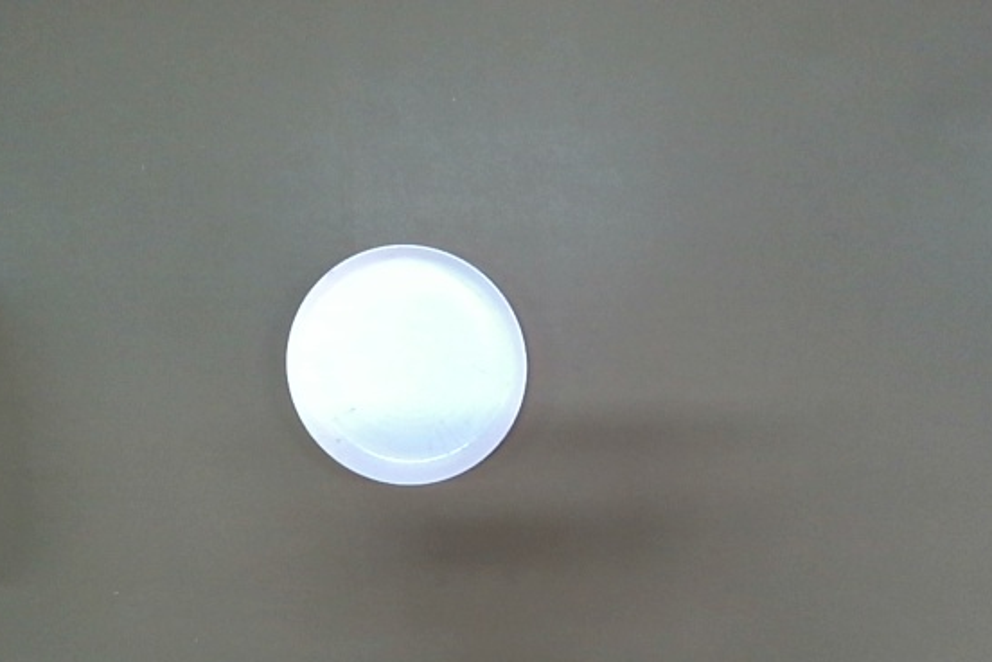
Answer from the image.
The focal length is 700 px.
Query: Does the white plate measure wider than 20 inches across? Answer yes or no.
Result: no
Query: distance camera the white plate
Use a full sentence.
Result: The camera is separated from the white plate by 21.6 inches.
